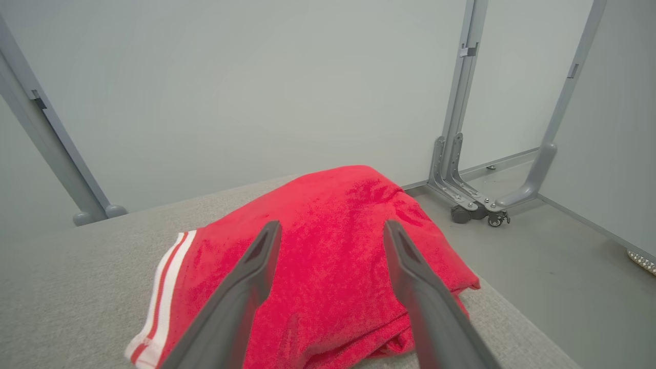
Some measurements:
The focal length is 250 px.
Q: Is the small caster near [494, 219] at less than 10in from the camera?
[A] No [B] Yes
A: [A] No
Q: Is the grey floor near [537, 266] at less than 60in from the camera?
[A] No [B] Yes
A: [B] Yes
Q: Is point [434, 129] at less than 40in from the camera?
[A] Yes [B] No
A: [A] Yes
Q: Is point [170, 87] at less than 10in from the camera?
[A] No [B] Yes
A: [A] No
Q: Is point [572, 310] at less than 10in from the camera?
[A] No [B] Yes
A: [A] No
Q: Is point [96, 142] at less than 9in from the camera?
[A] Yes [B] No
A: [B] No
